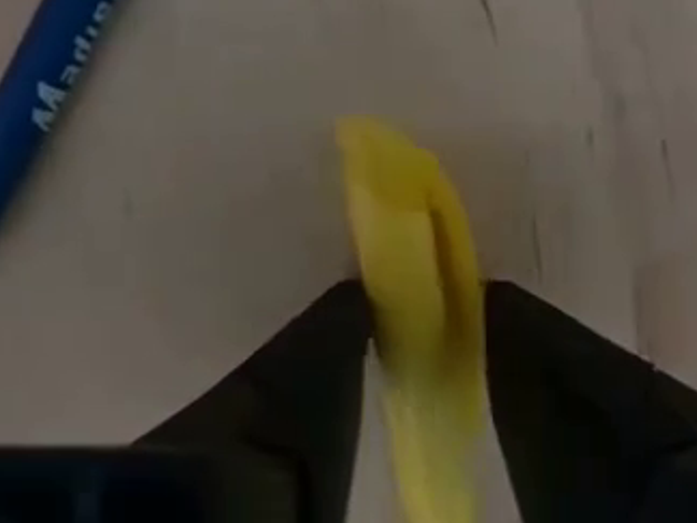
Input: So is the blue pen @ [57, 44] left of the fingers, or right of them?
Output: left
